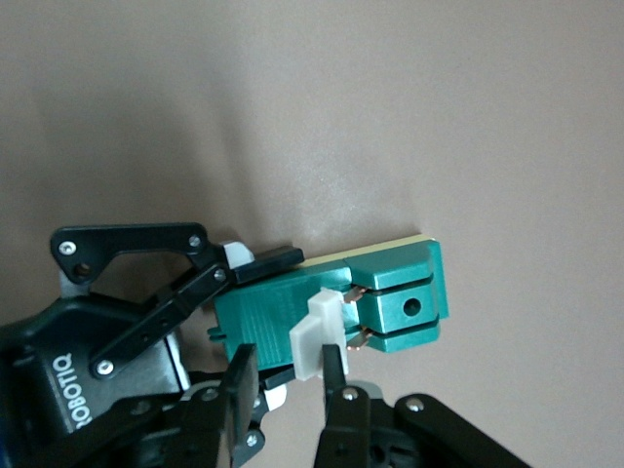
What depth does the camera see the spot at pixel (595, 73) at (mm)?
The spot at pixel (595, 73) sits about 225 millimeters away.
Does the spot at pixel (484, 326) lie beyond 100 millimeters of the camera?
yep
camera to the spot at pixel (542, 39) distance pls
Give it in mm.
217 millimeters from the camera.
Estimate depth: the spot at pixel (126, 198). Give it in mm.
Somewhere near 194 millimeters.
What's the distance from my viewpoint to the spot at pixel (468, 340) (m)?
About 0.237 meters from the camera.
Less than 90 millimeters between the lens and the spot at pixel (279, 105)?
nope
